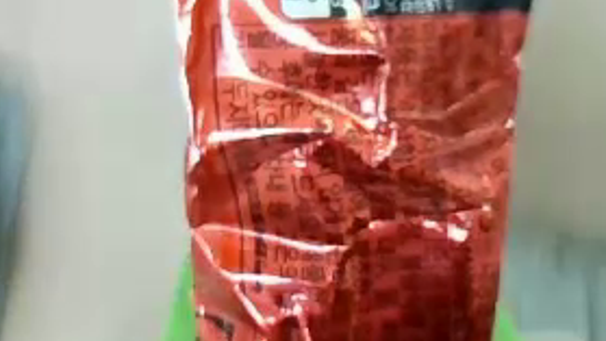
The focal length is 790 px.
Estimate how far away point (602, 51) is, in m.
0.309
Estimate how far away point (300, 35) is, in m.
0.095
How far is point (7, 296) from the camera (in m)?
0.380
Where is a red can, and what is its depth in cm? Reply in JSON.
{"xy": [342, 137], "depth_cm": 9.8}
